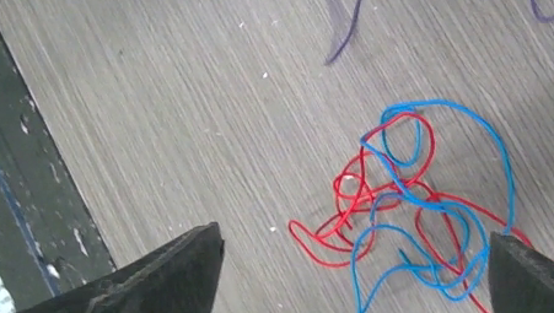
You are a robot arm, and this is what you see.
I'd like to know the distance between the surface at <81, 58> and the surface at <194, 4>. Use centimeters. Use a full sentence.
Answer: The direct distance between the surface at <81, 58> and the surface at <194, 4> works out to 9.9 cm.
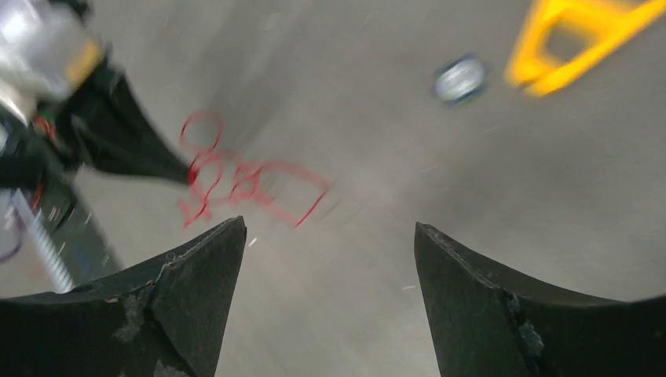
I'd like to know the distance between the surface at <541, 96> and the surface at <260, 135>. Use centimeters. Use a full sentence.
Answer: The direct distance between the surface at <541, 96> and the surface at <260, 135> works out to 26.7 cm.
